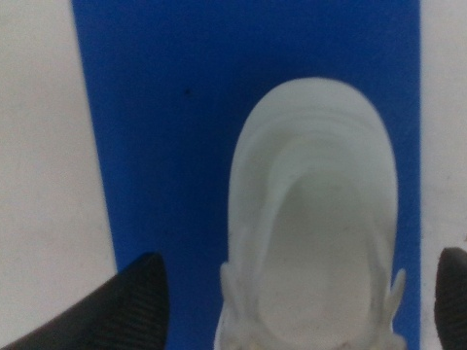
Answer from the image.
Query: Work out how much the end effector should move sideways and vertically to point at the shoe. No need to be exact.
Result: 0 centimetres to the right and 1 centimetre up
